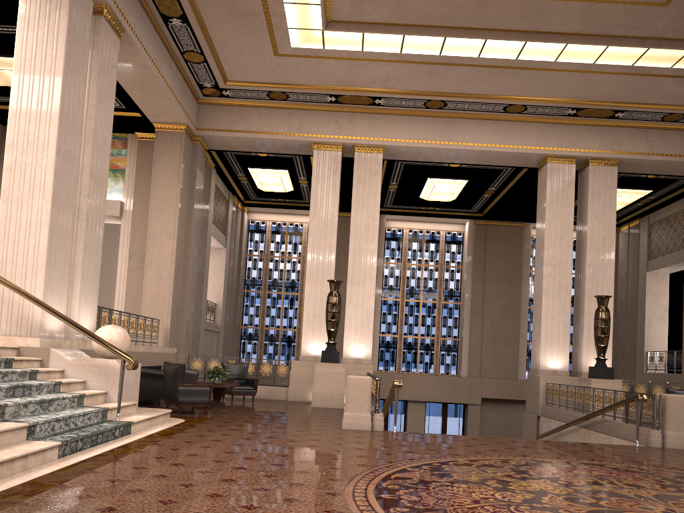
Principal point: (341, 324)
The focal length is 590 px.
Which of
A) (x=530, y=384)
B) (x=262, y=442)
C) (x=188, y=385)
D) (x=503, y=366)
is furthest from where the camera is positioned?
(x=503, y=366)

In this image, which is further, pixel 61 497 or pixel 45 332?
pixel 45 332

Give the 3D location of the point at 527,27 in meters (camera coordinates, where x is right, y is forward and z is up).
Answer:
(3.47, 11.02, 5.55)

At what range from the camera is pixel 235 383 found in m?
12.1

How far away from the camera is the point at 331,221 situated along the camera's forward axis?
47.4 feet

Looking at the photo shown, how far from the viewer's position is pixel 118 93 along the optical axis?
41.9 ft

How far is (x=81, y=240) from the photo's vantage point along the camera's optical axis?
29.5 ft

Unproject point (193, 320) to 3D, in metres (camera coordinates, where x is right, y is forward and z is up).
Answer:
(-3.79, 15.02, 0.08)

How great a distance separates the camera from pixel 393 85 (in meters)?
13.3

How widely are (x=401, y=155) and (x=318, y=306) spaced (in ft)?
14.7

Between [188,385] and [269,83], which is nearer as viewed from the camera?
[188,385]

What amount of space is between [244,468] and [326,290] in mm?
9260

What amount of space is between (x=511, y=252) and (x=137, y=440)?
17.2m

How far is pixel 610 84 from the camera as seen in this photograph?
12719 millimetres

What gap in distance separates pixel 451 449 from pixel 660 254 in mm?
14532

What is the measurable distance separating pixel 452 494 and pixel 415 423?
52.7ft

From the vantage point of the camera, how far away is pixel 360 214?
14.5m

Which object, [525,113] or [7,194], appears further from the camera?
[525,113]

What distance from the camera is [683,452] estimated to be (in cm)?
844

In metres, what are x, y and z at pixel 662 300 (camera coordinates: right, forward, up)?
(10.40, 19.07, 0.77)

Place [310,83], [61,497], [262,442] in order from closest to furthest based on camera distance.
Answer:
[61,497], [262,442], [310,83]

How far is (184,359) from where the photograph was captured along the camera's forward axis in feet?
46.8

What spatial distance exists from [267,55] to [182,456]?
9.56 meters
